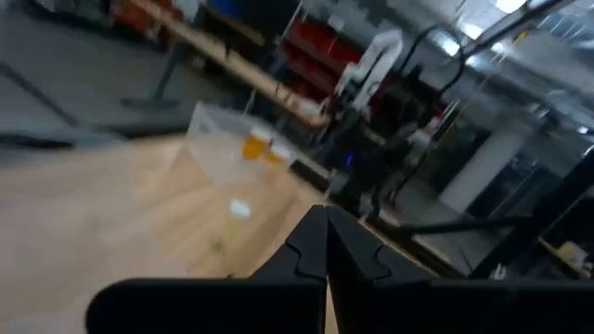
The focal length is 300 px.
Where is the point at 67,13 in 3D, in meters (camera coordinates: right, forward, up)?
(-2.770, 3.549, 1.871)

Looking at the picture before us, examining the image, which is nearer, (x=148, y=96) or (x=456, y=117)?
(x=148, y=96)

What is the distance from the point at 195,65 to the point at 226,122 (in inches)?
192.86

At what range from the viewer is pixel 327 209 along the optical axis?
101 millimetres

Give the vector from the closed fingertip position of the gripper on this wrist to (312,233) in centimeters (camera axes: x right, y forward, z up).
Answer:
(-0.7, -2.8, 0.2)

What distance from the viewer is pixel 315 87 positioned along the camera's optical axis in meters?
4.197

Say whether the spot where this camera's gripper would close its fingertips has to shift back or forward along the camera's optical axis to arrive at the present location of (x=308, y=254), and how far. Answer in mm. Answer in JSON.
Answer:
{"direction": "back", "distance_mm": 41}

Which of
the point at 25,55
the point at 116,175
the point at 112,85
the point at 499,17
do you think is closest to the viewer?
the point at 116,175

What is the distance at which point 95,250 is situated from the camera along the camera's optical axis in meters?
0.282

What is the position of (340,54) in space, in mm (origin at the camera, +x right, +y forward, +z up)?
(555, 4076, 1575)

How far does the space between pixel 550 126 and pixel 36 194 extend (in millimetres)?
5308

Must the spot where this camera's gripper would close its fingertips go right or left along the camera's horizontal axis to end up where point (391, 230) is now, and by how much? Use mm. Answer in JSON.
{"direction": "right", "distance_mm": 226}

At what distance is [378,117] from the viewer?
0.542 m

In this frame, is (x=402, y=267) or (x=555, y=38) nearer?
(x=402, y=267)

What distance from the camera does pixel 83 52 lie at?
314.1cm

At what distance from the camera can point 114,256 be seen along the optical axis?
0.289m

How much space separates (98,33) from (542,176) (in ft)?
20.854

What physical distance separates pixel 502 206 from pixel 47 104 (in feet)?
17.609

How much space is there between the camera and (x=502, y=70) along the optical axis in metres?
4.142

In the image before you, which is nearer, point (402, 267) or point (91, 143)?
point (402, 267)

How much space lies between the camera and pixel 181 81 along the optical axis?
414.7 centimetres

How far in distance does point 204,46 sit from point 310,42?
77.34 inches

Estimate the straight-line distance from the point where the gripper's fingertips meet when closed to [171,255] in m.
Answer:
0.277

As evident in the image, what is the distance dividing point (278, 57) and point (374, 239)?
3901mm

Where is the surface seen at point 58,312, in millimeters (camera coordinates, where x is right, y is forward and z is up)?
(-181, 222, -106)

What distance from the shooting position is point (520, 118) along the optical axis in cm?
416.3

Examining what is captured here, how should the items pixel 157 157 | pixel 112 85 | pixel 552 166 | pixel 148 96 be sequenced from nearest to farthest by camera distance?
pixel 157 157 < pixel 112 85 < pixel 148 96 < pixel 552 166
